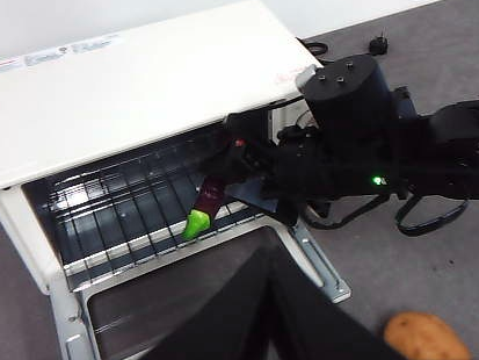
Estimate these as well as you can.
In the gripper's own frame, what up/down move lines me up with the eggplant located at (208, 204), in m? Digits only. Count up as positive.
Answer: -0.173
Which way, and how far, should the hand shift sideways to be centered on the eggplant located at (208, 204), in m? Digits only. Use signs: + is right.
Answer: -0.066
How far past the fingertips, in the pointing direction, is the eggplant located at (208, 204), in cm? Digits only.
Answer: 40.3
